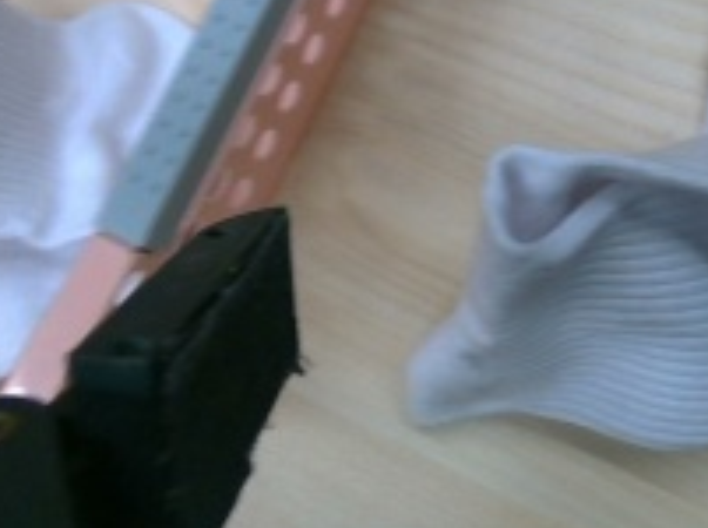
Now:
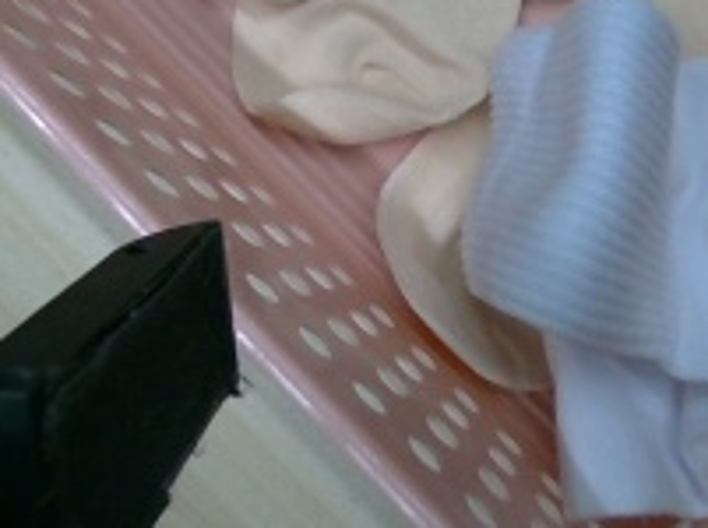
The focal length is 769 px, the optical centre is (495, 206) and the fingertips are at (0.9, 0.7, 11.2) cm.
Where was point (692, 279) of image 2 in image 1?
[69, 170]
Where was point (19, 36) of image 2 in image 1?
out of view
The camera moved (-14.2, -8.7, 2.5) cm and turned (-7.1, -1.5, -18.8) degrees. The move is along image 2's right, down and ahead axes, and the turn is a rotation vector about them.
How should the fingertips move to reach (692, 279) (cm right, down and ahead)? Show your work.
Match in image 1: (69, 170)
Lens distortion: small
With the camera's turn undone = (69, 170) rotated by (7.1, 1.5, 18.8) degrees = (135, -58)
Parallax in x = 135 - 692 = -557 px
Pixels from centre = 135 - 495 = -360 px
Depth = (focal length × move right - pixels from centre × move ahead) / parallax = (769 × (-14.2) - (-360) × 2.5) / (-557) = (-10919.8 - (-900)) / (-557) = -10019.8 / (-557) = 18.0 cm
Right of the camera = (x - centre x) × depth / focal length = (692 - 495) × 18.0 / 769 = 4.6 cm
Down from the camera = (y - centre y) × depth / focal length = (279 - 206) × 18.0 / 769 = 1.7 cm
From the fingertips = (right, down, depth) - fingertips = (4.6, 1.7, 18.0) - (0.9, 0.7, 11.2) = (3.7, 1.0, 6.8) cm
Would closing now pinch that exact spot? no
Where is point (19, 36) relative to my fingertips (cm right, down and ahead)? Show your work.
Match in image 1: out of view, so can't triangulate
Depth by eye ≈ 16.0 cm
Right of the camera = (x - centre x) × depth / focal length = (19 - 495) × 16.0 / 769 = -9.9 cm
Down from the camera = (y - centre y) × depth / focal length = (36 - 206) × 16.0 / 769 = -3.5 cm
From the fingertips = (right, down, depth) - fingertips = (-9.9, -3.5, 16.0) - (0.9, 0.7, 11.2) = (-10.8, -4.2, 4.8) cm
Would closing now pinch that exact spot? no
